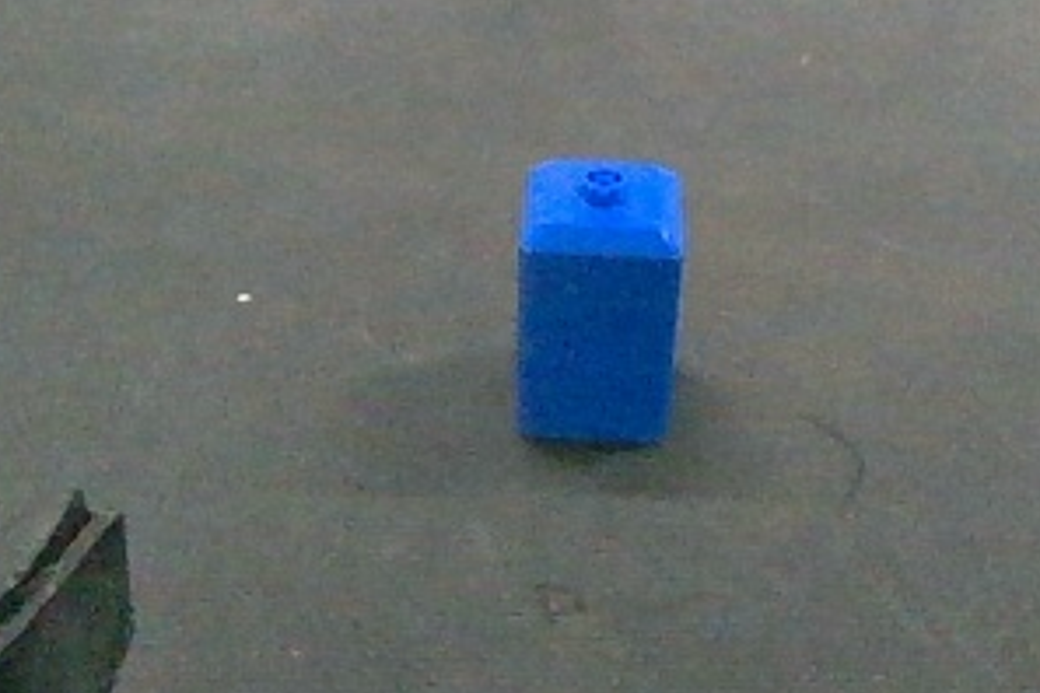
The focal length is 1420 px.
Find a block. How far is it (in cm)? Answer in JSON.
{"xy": [600, 299], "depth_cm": 38.9}
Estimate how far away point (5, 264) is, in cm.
48.3
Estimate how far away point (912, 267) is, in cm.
50.7
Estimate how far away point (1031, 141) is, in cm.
60.1
